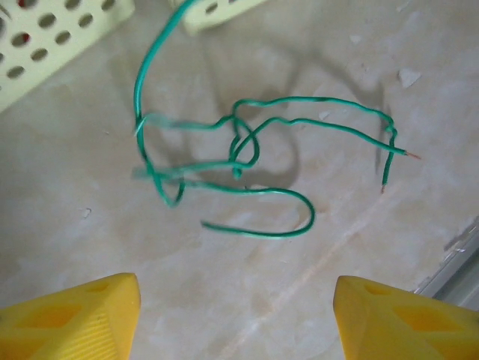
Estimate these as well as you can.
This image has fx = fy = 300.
| L/R of the pale yellow basket at (43,33) w.r.t. gripper | left |
| required vertical TCP shift to the pale yellow basket at (43,33), wrist frame | 7.5 cm up |
| gripper advance to level with the pale yellow basket at (43,33) | 8.5 cm |
